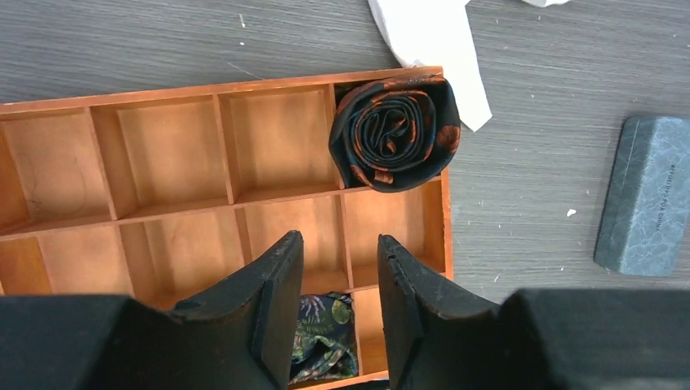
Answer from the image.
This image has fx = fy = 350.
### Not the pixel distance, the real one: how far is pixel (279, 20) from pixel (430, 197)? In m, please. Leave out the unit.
0.198

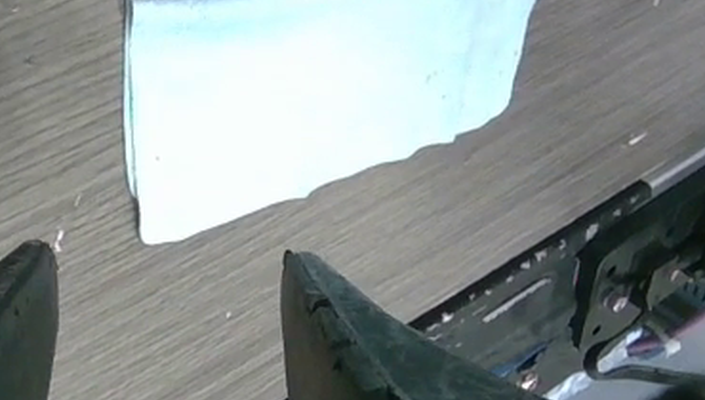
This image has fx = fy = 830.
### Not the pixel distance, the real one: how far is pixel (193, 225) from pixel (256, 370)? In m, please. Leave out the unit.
0.077

